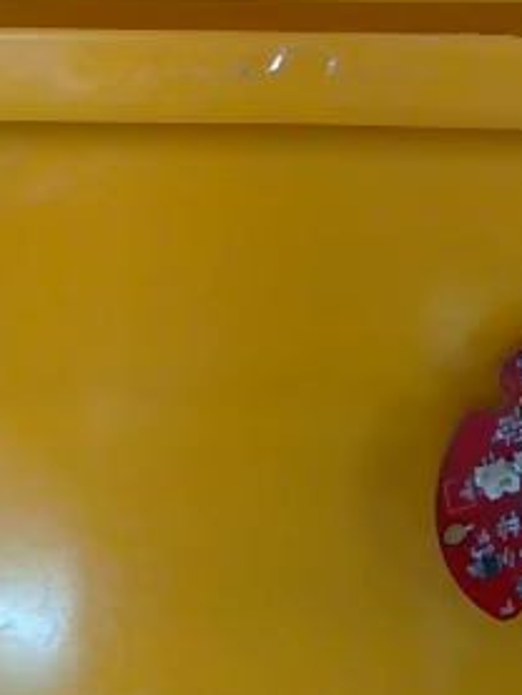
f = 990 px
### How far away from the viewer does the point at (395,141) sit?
Roughly 23.5 cm.

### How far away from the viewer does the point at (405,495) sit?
Roughly 27.3 cm.

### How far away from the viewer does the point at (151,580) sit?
Roughly 27.5 cm.

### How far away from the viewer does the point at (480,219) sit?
Roughly 24.6 cm.

